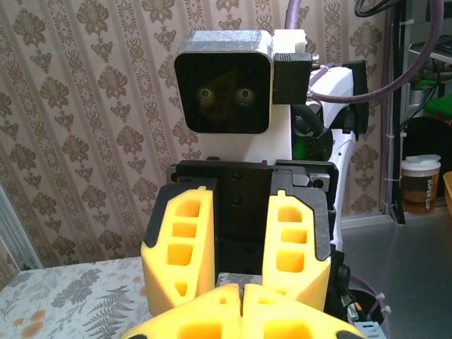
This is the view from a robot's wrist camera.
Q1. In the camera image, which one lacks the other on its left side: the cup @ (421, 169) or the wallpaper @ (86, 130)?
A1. the wallpaper

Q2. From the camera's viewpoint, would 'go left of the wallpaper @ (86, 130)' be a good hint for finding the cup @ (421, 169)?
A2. no

